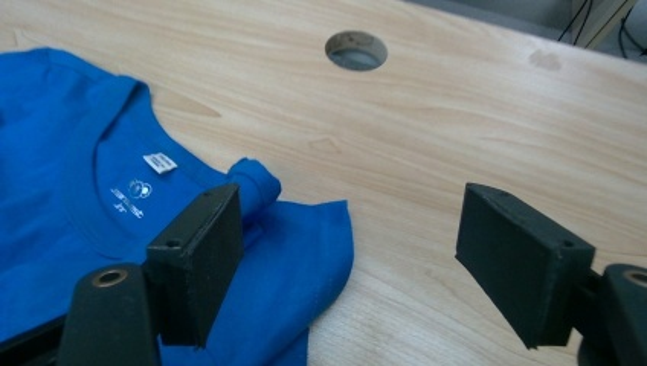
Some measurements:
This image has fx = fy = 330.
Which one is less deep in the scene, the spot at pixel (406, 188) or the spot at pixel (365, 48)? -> The spot at pixel (406, 188)
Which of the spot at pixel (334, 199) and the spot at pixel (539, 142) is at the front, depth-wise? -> The spot at pixel (334, 199)
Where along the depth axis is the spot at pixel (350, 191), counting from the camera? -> 19.5 cm
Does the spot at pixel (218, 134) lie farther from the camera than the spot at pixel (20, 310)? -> Yes
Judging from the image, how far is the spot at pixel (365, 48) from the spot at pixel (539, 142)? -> 14.3 cm
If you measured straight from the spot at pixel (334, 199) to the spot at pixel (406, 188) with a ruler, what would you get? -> 4.4 cm
